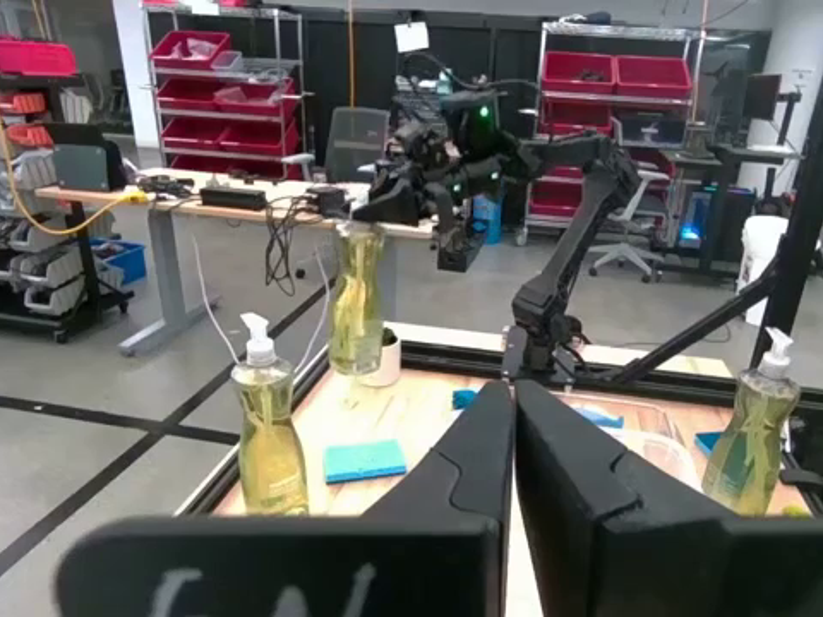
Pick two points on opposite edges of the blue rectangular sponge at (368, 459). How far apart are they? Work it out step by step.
True size ≈ 10.4 cm
Opposite edges: (324, 465), (404, 456)
Size in the image = √((404 - 324)² + (465 - 456)²) = 81 px
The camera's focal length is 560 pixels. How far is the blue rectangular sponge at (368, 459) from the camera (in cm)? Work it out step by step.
Depth = focal length · true size / size in the image = 560 · 10.4 / 81 = 71.9 cm
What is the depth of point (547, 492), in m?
0.079
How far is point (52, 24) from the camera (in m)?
4.882
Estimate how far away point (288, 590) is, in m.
0.035
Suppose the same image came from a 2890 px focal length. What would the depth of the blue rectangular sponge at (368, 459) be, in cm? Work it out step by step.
Depth = focal length · true size / size in the image = 2890 · 10.4 / 81 = 371.1 cm
